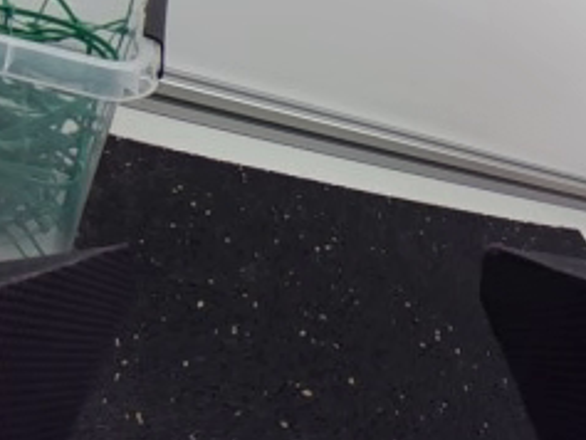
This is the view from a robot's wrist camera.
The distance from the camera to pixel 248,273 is 41.7 cm.
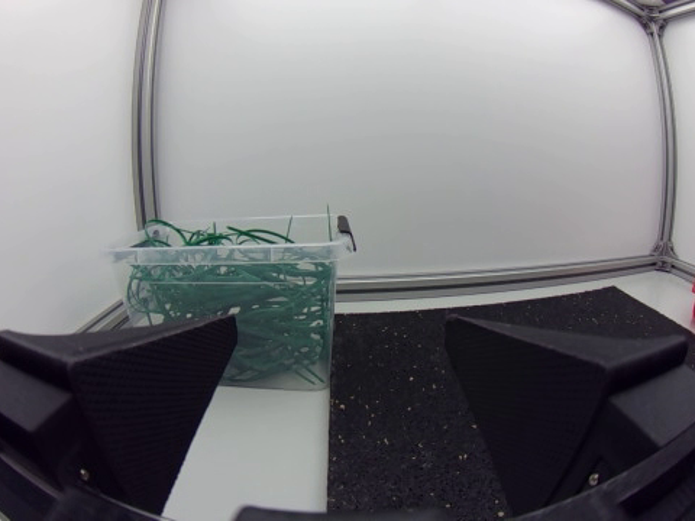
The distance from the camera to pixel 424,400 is 31.5 cm.
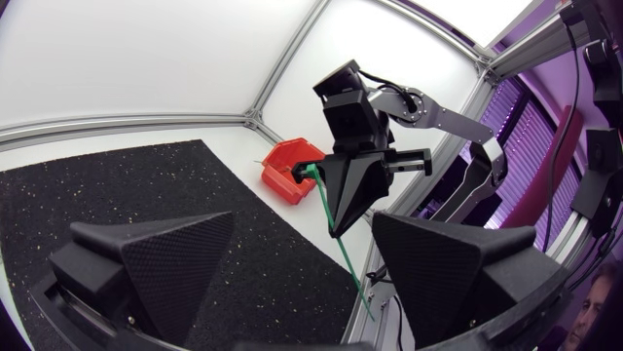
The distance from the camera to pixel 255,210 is 50.0 cm.
